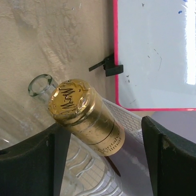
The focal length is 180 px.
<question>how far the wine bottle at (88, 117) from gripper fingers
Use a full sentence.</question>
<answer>From the fingertips, the distance to the wine bottle at (88, 117) comes to 5.3 cm.</answer>
